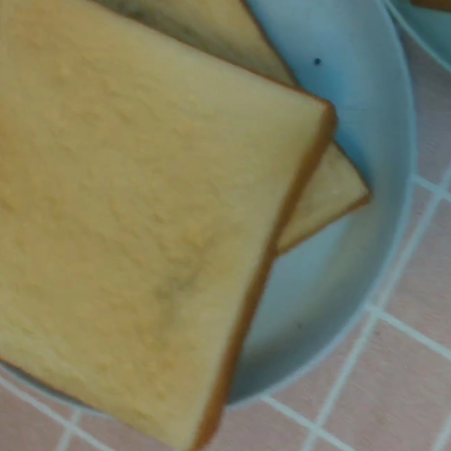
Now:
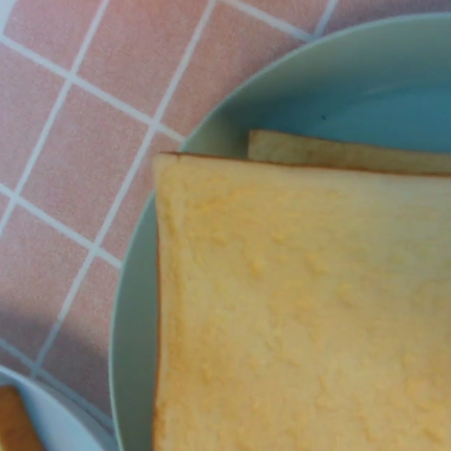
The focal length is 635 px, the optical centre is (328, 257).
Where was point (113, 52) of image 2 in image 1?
out of view
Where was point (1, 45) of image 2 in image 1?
out of view
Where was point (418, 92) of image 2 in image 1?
out of view
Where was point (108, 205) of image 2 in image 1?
out of view
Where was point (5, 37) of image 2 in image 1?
out of view
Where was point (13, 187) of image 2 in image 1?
out of view
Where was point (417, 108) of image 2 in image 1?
out of view
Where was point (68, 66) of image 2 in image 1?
out of view
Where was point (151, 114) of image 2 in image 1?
out of view
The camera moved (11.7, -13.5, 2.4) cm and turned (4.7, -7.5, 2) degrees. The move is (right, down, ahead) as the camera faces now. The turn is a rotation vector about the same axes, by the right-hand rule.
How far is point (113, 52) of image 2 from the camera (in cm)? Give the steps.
Match in image 1: out of view, so can't triangulate
Depth by eye: about 24.5 cm
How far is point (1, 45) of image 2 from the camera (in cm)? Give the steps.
Match in image 1: out of view, so can't triangulate
Depth by eye: about 25.9 cm
